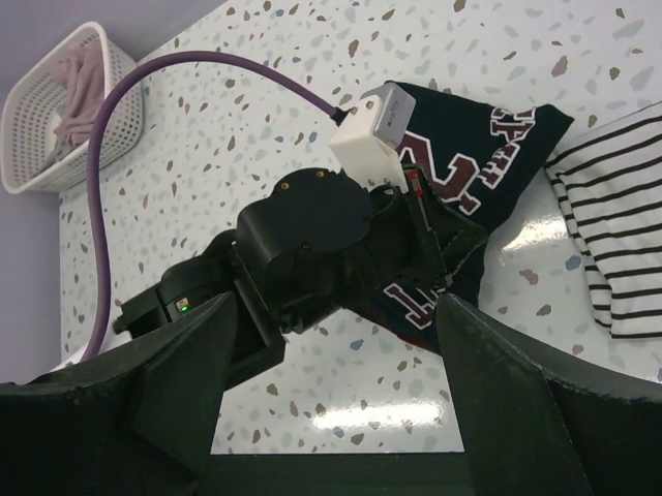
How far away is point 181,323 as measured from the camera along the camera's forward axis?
11.0 centimetres

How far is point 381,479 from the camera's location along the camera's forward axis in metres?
0.46

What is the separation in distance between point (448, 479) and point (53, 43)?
0.97 metres

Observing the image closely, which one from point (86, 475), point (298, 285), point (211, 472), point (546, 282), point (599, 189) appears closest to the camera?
point (86, 475)

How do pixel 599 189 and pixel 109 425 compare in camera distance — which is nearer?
pixel 109 425

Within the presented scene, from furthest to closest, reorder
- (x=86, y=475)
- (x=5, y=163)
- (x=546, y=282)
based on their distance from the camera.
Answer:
(x=5, y=163), (x=546, y=282), (x=86, y=475)

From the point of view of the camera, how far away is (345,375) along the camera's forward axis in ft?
1.62

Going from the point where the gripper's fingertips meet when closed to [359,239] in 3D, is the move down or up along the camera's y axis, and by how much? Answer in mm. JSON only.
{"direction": "up", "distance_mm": 26}

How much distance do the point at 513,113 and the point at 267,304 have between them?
0.35m

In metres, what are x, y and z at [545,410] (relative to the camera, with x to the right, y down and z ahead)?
(0.036, 0.027, 0.071)

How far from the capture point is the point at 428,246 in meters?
0.31

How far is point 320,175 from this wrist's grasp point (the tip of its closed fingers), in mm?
104

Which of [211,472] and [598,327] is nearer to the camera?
[598,327]

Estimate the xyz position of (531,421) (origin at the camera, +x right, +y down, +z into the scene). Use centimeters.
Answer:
(3.6, 3.2, 7.6)

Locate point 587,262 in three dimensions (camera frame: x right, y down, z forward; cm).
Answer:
(23.2, 0.8, 37.7)

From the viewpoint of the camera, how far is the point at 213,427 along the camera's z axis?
12.1 cm

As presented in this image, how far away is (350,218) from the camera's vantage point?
0.22 m

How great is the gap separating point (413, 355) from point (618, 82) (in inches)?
13.53

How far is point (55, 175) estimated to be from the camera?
743mm

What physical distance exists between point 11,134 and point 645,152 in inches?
41.98

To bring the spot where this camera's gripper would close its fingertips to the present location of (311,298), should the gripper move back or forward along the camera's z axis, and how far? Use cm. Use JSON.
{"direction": "forward", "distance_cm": 11.6}

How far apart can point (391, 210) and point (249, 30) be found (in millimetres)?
496

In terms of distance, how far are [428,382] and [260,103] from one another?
45.5 cm

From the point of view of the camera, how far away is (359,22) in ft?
1.76

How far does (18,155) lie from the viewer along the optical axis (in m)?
0.83

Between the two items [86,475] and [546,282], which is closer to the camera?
[86,475]

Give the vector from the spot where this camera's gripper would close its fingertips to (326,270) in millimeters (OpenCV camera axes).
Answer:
(-6, -9, 86)
